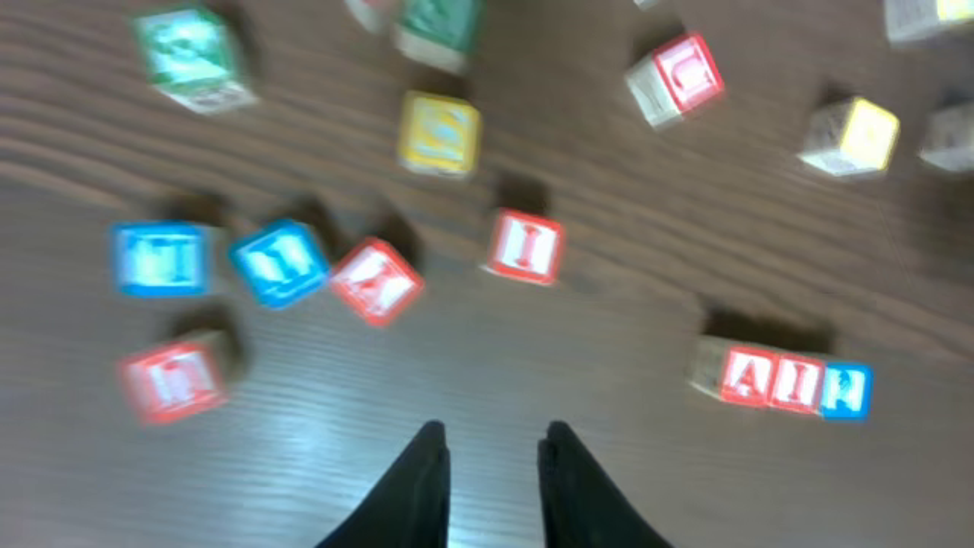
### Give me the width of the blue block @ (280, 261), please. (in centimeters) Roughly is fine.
4

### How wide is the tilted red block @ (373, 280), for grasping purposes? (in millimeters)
36

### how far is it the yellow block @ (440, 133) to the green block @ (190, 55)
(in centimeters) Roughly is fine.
11

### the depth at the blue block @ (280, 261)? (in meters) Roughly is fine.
0.22

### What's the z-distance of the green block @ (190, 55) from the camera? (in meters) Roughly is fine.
0.21

